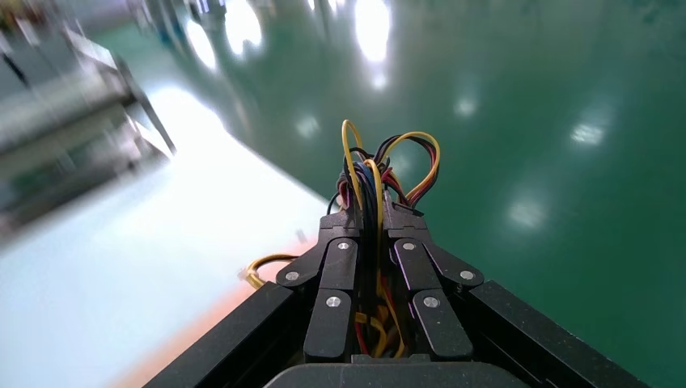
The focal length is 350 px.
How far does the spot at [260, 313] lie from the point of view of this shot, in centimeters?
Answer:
8.7
